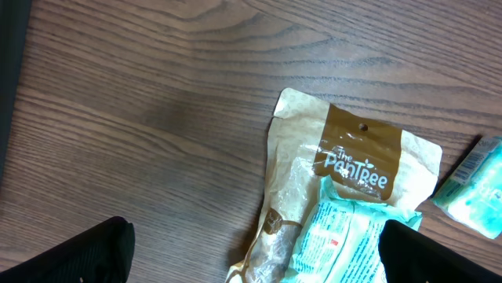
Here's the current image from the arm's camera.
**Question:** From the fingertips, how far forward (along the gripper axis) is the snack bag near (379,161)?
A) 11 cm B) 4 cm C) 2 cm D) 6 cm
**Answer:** A)

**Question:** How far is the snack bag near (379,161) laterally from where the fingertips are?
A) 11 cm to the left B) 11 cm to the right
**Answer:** B)

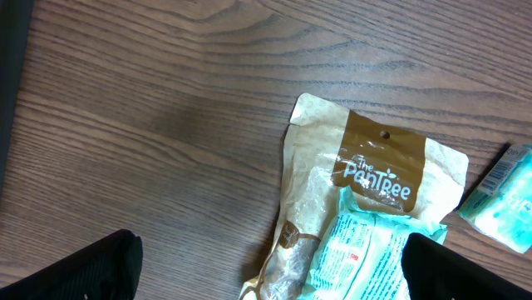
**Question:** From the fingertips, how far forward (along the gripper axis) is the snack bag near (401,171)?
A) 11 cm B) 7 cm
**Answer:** A)

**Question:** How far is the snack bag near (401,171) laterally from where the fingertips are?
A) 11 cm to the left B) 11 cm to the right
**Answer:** B)

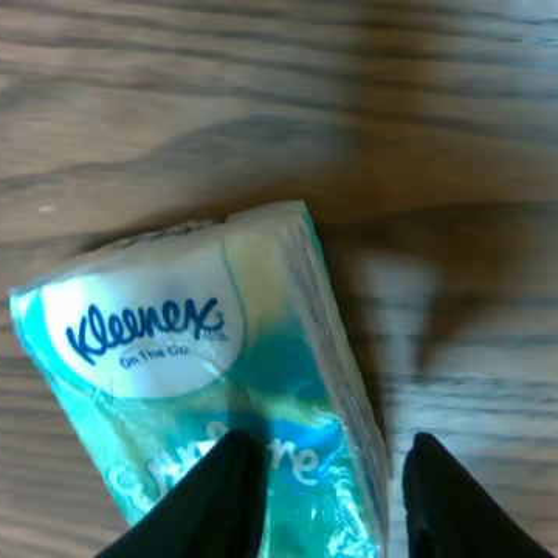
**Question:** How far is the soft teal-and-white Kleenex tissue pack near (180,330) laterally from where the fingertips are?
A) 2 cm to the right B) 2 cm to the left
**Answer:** B)

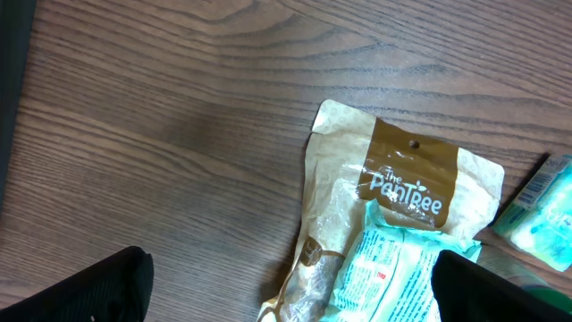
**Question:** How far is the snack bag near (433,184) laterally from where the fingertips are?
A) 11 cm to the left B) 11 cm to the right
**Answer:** B)

